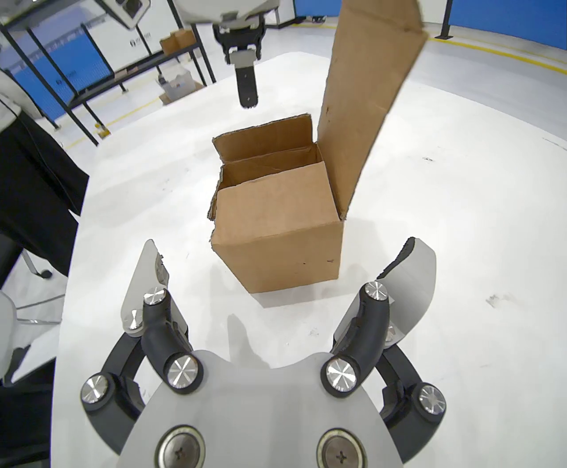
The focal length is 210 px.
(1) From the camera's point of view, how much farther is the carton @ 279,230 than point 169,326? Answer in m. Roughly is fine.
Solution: 0.04
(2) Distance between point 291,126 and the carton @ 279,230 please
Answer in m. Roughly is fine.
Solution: 0.09
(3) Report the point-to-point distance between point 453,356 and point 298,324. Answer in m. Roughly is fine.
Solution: 0.11
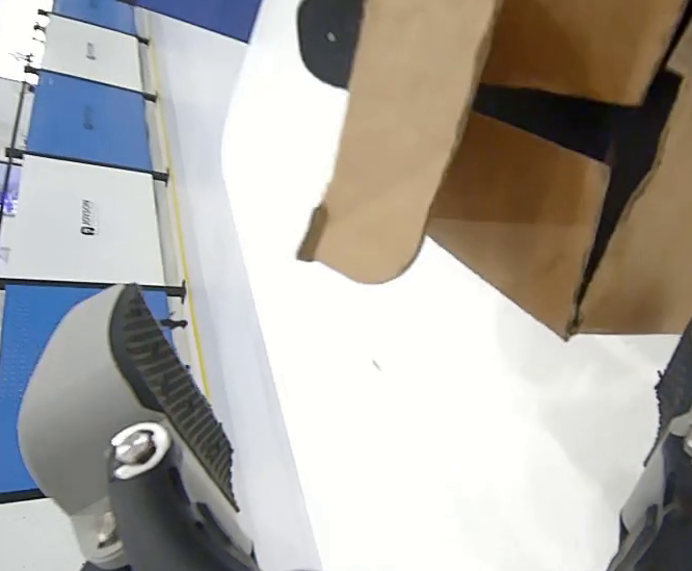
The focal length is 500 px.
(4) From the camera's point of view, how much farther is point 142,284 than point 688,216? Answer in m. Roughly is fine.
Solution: 3.73
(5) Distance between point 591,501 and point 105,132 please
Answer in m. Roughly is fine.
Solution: 5.19
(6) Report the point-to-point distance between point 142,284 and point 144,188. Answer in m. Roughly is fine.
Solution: 1.04
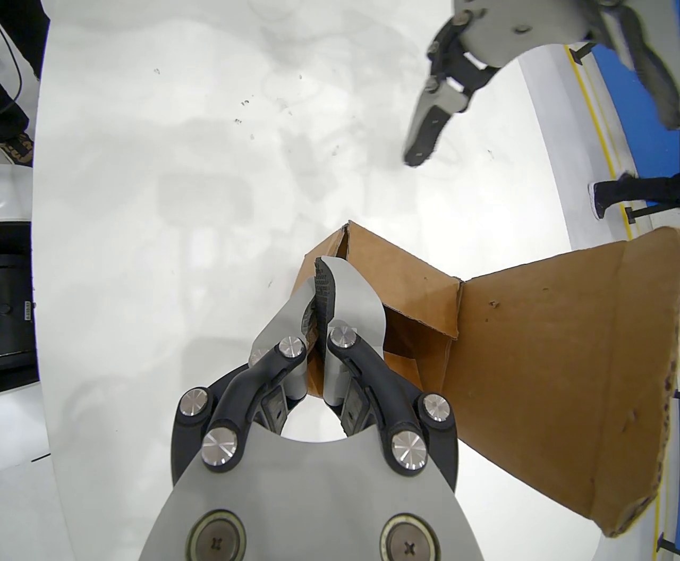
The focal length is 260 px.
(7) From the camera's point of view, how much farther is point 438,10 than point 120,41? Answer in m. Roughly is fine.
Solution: 0.13
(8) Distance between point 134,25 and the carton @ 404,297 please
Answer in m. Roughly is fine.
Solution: 0.32
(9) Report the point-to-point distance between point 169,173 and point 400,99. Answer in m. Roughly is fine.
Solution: 0.26
